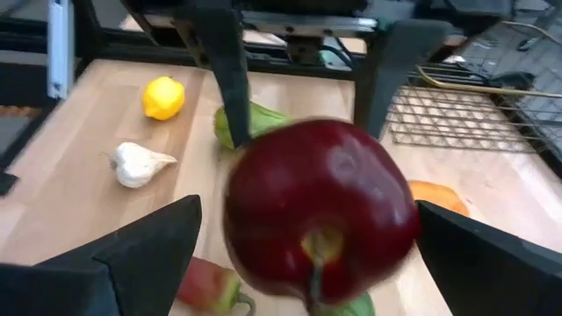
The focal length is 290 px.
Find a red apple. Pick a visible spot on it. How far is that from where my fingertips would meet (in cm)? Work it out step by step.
Where the fingertips would meet: pixel (311, 208), depth ≈ 10.9 cm
Red apple: pixel (317, 184), depth ≈ 8.0 cm
Forward = object depth − fingertip depth = 8.0 − 10.9 = -2.9 cm
Right of the fingertips ≈ -0.1 cm
Down from the fingertips ≈ -1.1 cm
Total distance = √(forward² + right² + down²) = √((-2.9)² + (-0.1)² + (-1.1)²) = 3.1 cm
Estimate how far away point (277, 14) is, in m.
0.145
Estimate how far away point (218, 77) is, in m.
0.135
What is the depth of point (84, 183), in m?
0.312
